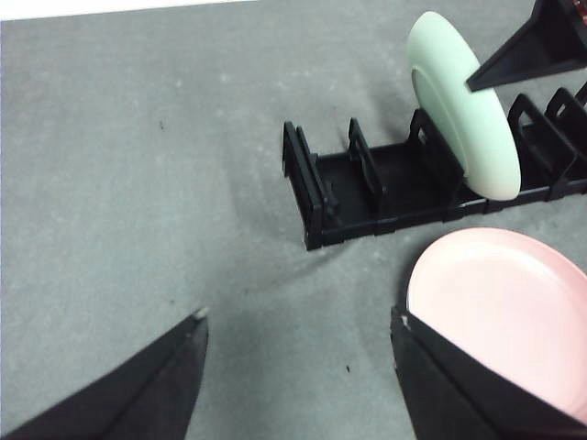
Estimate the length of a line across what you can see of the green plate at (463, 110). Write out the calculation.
True span ≈ 18.5 cm
Opposite edges: (415, 22), (511, 199)
Apparent span = √((511 - 415)² + (199 - 22)²) = 201 px
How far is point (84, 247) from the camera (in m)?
0.439
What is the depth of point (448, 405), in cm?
8.4
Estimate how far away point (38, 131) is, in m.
0.528
